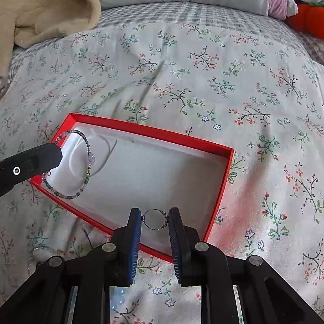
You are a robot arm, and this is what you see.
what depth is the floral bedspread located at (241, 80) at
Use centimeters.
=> It's roughly 25.9 cm from the lens.
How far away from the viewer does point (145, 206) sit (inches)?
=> Estimated at 5.6 in.
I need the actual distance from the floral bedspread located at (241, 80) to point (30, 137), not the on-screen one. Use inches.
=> About 14.9 in apart.
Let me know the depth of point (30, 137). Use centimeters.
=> The camera is 25.1 cm from point (30, 137).
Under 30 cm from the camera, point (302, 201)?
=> yes
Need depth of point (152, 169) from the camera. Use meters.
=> Looks like 0.155 m.
